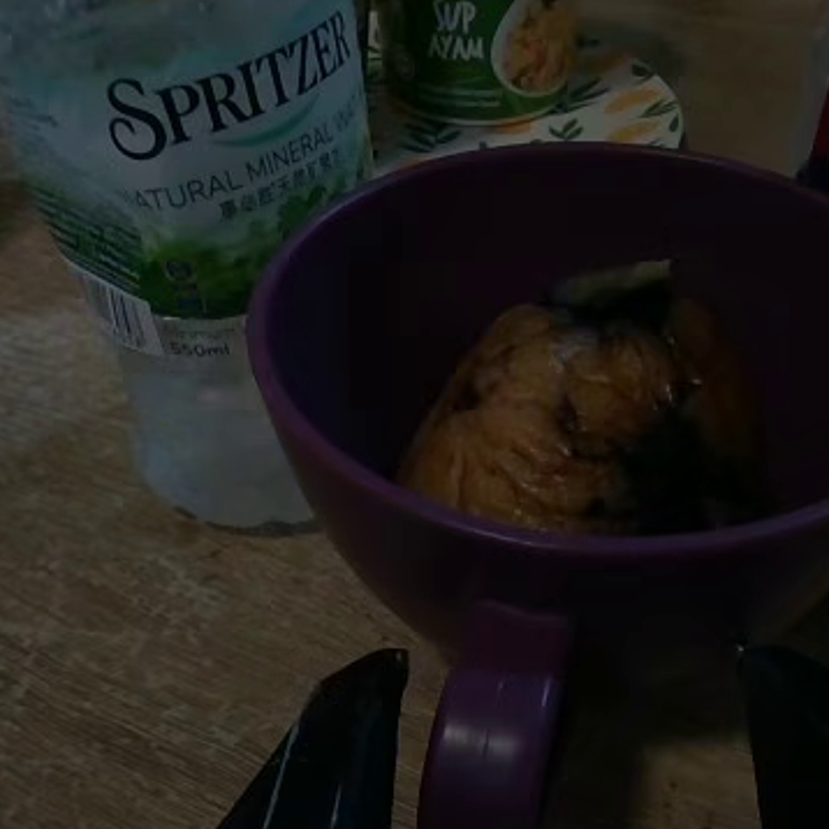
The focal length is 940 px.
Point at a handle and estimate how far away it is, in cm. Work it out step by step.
Location: (489, 758)
Edges: (433, 725), (551, 750)
Apparent span = √((551 - 433)² + (750 - 725)²) = 121 px
Real span ≈ 1.3 cm
Distance = focal length · real span / apparent span = 940 · 1.3 / 121 = 10.1 cm
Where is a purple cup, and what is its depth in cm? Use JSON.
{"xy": [489, 580], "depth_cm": 10.6}
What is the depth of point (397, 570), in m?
0.12
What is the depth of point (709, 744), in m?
0.16
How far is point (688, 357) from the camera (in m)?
0.15
